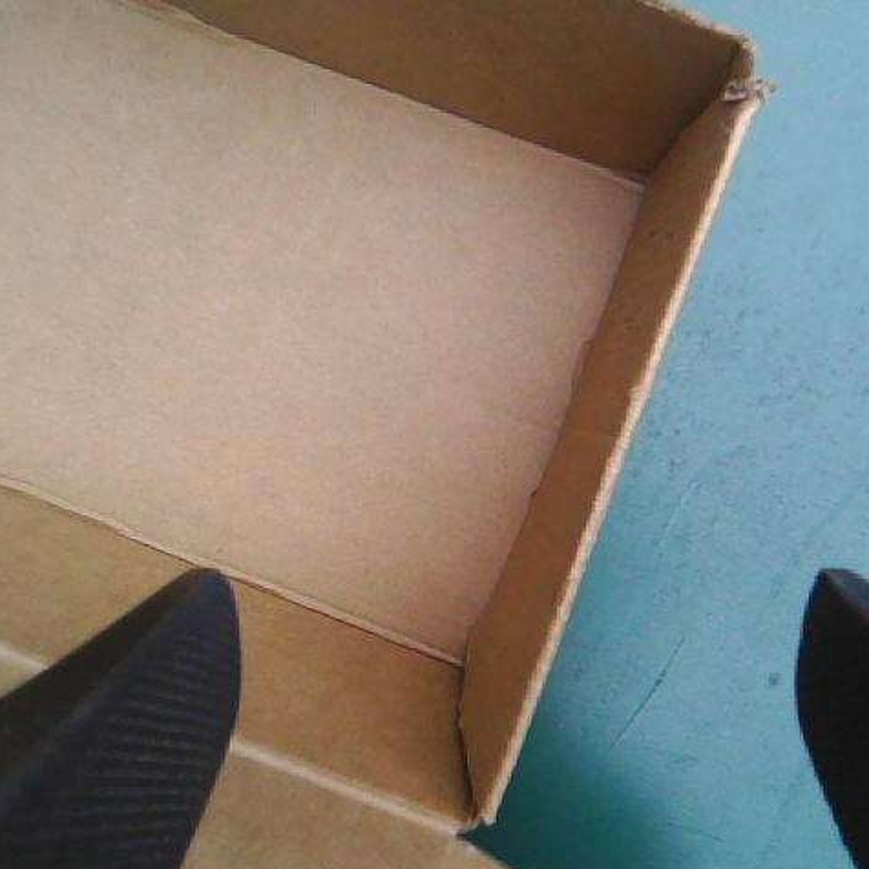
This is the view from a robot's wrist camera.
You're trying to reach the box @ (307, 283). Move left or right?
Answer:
My answer: left.
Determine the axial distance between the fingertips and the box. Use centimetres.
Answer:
20.7cm or so.
